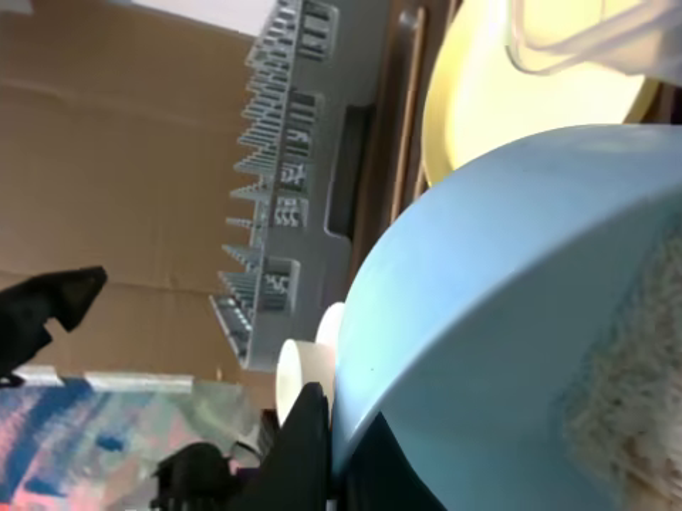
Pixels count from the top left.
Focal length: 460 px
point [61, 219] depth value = 0.941 m
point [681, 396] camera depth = 0.133 m
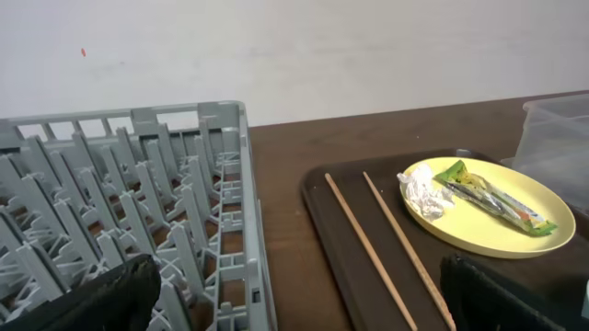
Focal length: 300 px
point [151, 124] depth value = 0.449 m
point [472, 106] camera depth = 0.691 m
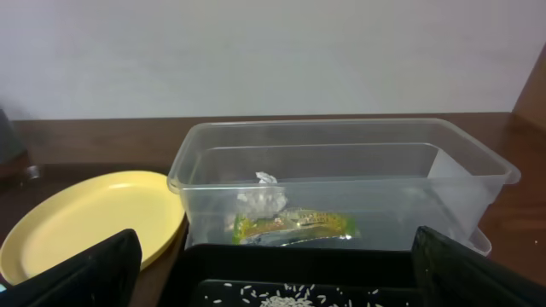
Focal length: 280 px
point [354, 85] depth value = 0.594 m
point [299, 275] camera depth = 0.260 m
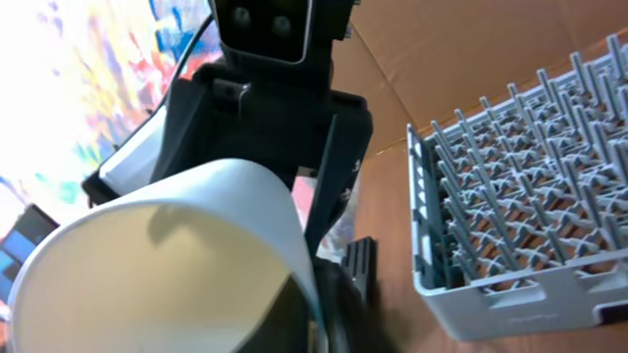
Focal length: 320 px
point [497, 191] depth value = 0.559 m
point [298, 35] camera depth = 0.151 m
